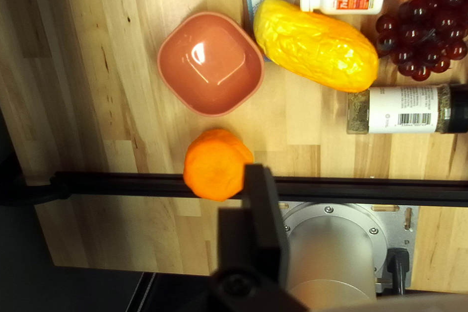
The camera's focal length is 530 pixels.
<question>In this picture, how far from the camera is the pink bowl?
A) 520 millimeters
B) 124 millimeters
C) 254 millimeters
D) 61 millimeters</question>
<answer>A</answer>
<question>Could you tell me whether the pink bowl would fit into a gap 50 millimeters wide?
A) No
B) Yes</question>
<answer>A</answer>
